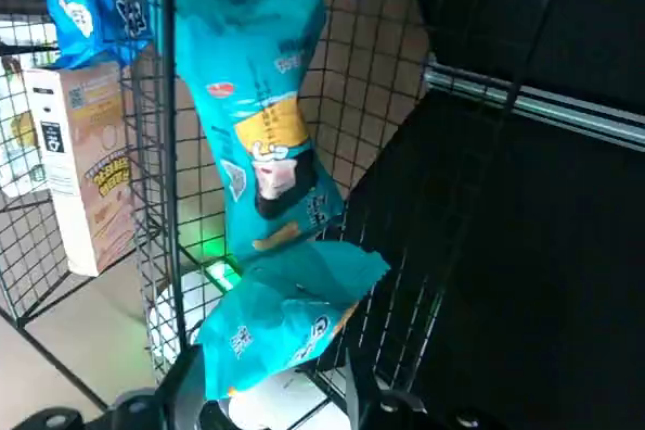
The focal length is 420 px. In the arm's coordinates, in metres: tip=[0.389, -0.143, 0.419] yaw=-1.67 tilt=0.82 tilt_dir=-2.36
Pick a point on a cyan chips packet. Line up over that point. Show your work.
Cyan chips packet: at (283, 312)
Going straight down, the gripper lands at: (89, 160)
Error right in the image ≈ 0.011 m
Error up in the image ≈ 0.010 m, ignoring height (the point only appears below the landing spot because of the viewpoint)
Image right, in the arm's axes = (cos(yaw), sin(yaw)) = (cos(-1.67), sin(-1.67)) = (-0.099, -0.995)
Image up, in the arm's axes = (-sin(yaw), cos(yaw)) = (0.995, -0.099)
Move = error right * image right + error up * image up = 0.011 * (-0.099, -0.995) + 0.010 * (0.995, -0.099) = (0.009, -0.012) m
Target = tip + move = (0.389, -0.143) + (0.009, -0.012) = (0.398, -0.155) m
Length of the move = sqrt(0.009^2 + (-0.012)^2) = 0.015 m
Lined up already (within 0.02 m)? 0.015 < 0.02, so yes
